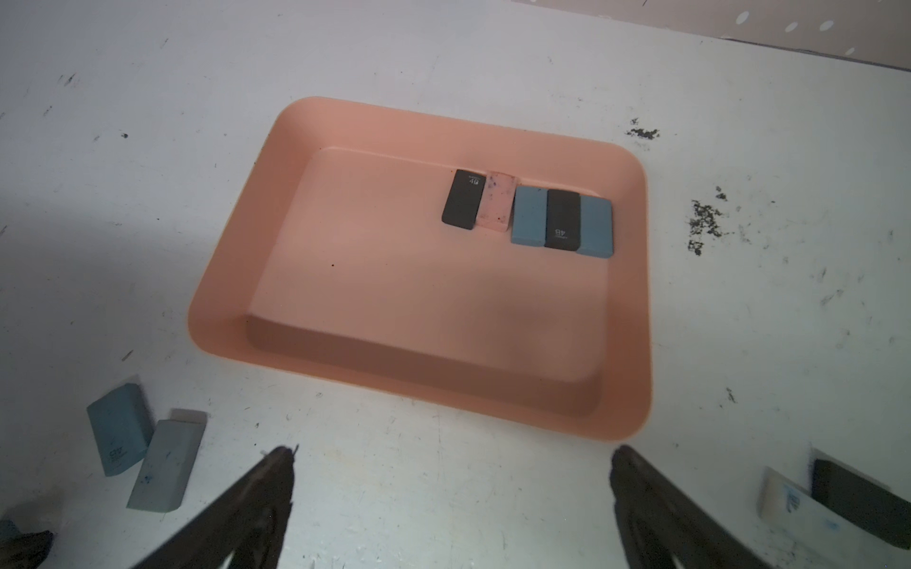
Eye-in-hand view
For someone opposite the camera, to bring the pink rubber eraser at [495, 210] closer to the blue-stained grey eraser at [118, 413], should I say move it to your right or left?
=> right
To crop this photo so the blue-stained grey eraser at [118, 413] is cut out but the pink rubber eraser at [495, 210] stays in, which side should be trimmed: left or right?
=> left
